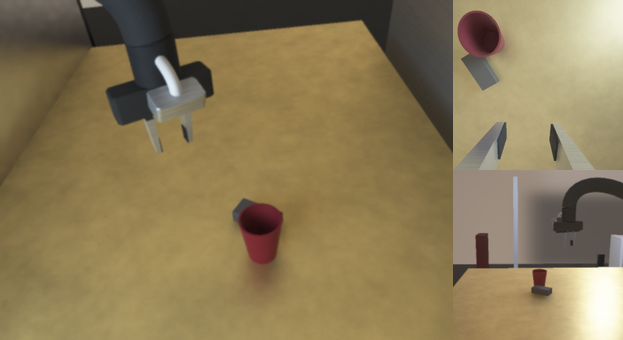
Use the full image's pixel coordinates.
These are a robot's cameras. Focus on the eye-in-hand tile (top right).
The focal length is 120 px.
how much farther is the point at (557,65) compared to the cup at (480,34)
[A] 2.8 centimetres
[B] 4.7 centimetres
[C] 1.7 centimetres
B
Tell me if the block at (481,71) is beyond 63 centimetres from the camera.
[A] Yes
[B] No
B
So how far away from us is the point at (527,75) in this picture?
[A] 3.6 centimetres
[B] 30.1 centimetres
[C] 7.2 centimetres
[D] 14.8 centimetres
B
So how far away from us is the point at (520,91) in this picture?
[A] 15.7 centimetres
[B] 30.8 centimetres
[C] 60.5 centimetres
[D] 8.0 centimetres
B
